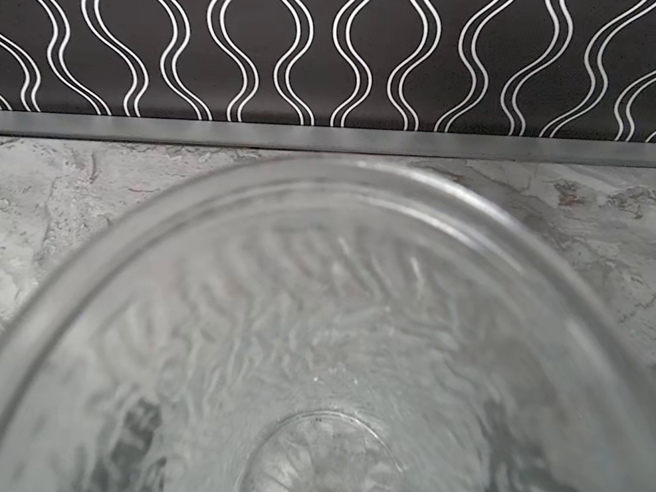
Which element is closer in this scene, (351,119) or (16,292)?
(16,292)

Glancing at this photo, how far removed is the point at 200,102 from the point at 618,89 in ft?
1.003

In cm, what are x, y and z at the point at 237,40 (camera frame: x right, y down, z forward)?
(-6.2, -13.1, 29.2)

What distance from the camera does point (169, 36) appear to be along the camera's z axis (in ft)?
0.959

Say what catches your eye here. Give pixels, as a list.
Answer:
- clear glass vase (333, 412)

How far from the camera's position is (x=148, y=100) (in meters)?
0.337

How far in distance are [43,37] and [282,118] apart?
0.174m

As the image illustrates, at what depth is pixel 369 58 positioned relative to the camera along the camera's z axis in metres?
0.295

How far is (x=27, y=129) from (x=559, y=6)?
366 millimetres

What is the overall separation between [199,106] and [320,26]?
119mm

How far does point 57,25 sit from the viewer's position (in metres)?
0.290

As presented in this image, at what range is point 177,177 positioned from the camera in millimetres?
297

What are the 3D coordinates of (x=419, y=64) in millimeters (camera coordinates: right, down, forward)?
(63, -118, 296)

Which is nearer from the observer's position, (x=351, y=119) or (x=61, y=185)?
(x=61, y=185)

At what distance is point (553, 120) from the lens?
0.330 metres

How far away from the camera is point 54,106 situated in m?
0.347

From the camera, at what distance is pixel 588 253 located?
27.7 centimetres

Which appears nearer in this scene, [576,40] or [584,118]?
[576,40]
